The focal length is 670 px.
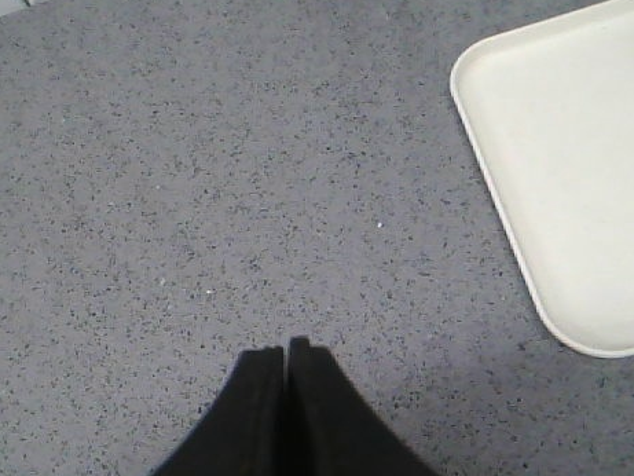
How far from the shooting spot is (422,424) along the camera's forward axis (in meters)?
0.36

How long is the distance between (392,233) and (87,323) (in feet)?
0.66

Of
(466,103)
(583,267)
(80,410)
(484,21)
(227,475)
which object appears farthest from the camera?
(484,21)

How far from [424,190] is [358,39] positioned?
0.14 metres

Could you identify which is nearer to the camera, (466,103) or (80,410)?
(80,410)

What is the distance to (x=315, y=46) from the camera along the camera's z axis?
0.49 metres

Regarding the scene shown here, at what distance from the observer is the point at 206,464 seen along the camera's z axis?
0.262 feet

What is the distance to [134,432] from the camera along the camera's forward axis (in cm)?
39.0

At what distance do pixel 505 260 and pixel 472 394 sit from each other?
0.08m

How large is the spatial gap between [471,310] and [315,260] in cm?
9.7

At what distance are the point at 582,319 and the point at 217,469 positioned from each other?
0.33 m

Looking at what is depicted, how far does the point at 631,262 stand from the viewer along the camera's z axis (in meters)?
0.38

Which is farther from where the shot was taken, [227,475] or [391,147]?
[391,147]

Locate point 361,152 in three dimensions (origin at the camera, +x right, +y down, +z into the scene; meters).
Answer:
(0.029, -0.056, 0.444)

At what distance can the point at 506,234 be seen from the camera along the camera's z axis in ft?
1.26

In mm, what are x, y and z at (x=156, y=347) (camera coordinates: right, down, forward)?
(-99, 67, 411)

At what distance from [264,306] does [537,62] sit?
9.22 inches

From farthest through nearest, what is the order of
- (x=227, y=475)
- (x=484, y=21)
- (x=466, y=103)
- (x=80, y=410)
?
1. (x=484, y=21)
2. (x=466, y=103)
3. (x=80, y=410)
4. (x=227, y=475)

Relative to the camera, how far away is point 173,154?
47.5 cm

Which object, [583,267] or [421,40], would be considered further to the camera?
[421,40]

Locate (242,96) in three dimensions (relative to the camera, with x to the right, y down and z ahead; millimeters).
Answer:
(-54, -102, 486)

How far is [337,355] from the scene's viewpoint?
386 millimetres

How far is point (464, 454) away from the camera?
1.148ft
